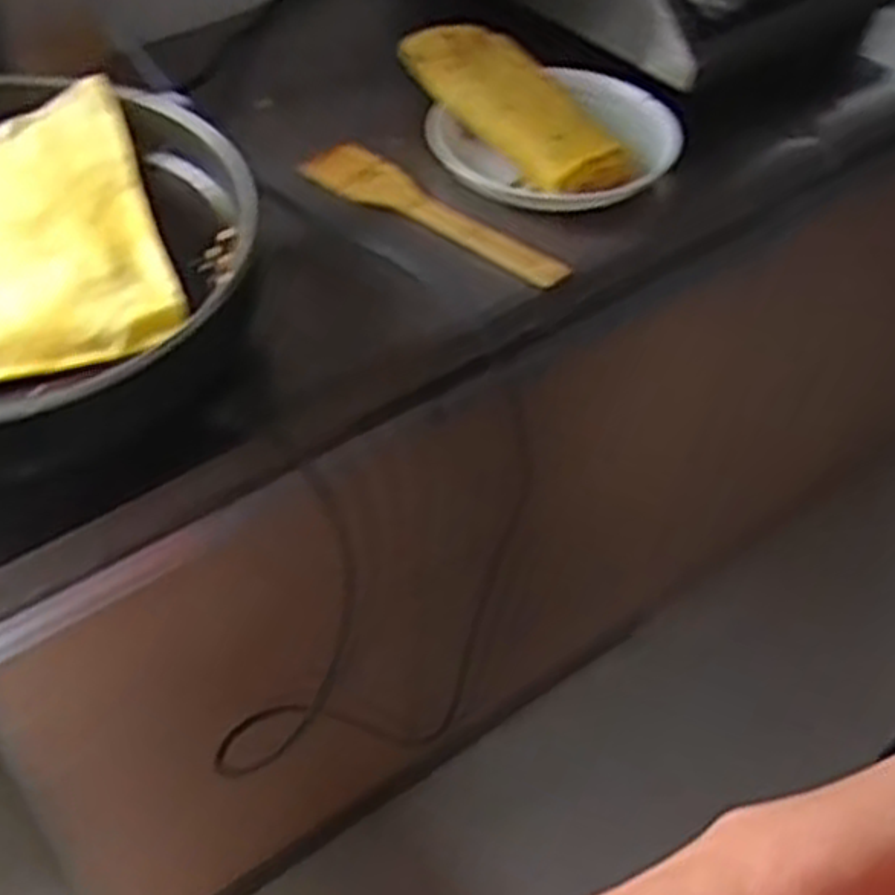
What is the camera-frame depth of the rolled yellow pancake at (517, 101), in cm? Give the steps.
Edge pixels: (425, 28), (614, 191)
Physical span across the line of sight ≈ 20.7 cm
Span in pixels = √((614 − 425)² + (191 − 28)²) = 250 px
Focal length ≈ 1090 px
Distance = focal length × physical span / span in pixels = 1090 × 20.7 / 250 = 90.3 cm
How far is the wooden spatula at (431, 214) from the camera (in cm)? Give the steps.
Edge pixels: (315, 155), (566, 280)
Physical span across the line of sight ≈ 22.4 cm
Span in pixels = √((566 − 315)² + (280 − 155)²) = 280 px
Distance = focal length × physical span / span in pixels = 1090 × 22.4 / 280 = 87.2 cm
